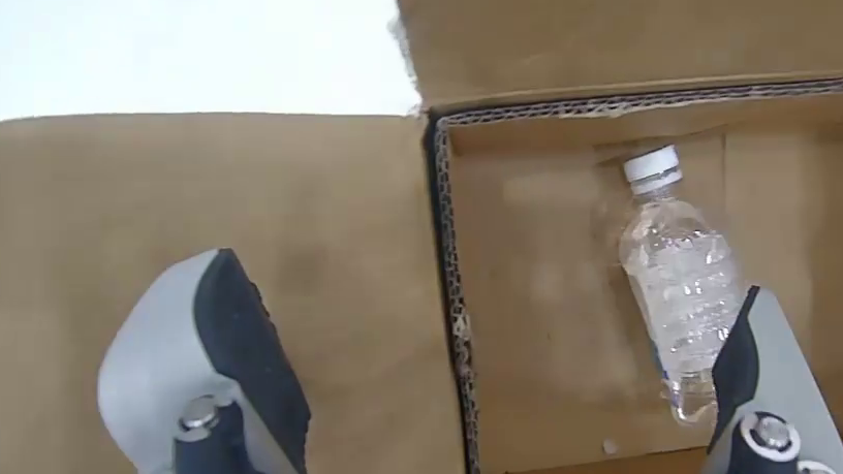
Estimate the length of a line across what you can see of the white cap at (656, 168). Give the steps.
Real size ≈ 3.0 cm
Endpoints: (627, 178), (678, 161)
Apparent size = √((678 - 627)² + (178 - 161)²) = 54 px
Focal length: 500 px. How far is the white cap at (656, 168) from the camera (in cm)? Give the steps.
Distance = focal length · real size / apparent size = 500 · 3.0 / 54 = 27.8 cm
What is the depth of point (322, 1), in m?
0.293
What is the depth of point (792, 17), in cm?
12.4
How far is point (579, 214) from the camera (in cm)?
31.8
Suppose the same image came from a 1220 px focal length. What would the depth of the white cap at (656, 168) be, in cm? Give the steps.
Distance = focal length · real size / apparent size = 1220 · 3.0 / 54 = 67.8 cm
